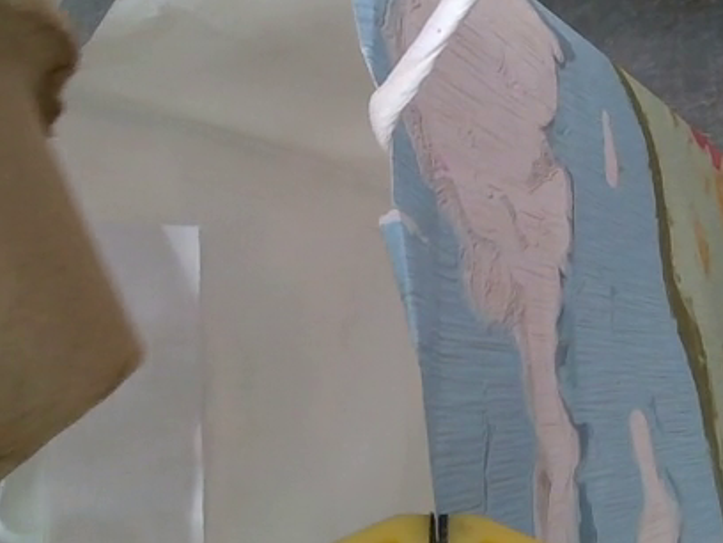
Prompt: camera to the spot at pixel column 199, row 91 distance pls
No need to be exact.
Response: ~23 centimeters

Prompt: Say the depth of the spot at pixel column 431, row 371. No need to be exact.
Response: ~10 centimeters

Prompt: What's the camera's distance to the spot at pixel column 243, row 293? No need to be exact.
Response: ~25 centimeters

